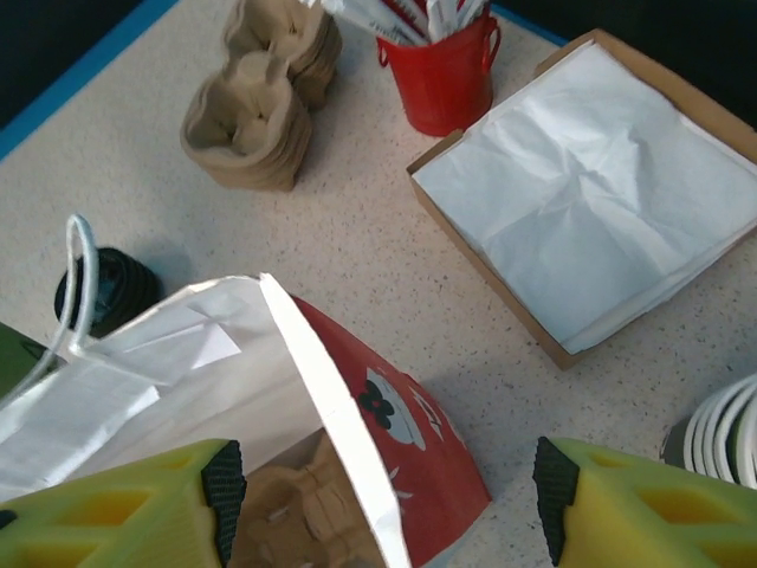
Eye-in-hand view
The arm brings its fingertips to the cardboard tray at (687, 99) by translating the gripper twenty-four centimetres right, five centimetres up and thirty-two centimetres forward.
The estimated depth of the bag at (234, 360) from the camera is twenty-two centimetres.
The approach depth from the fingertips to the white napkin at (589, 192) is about twenty-nine centimetres.
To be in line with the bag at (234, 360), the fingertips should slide seven centimetres left.
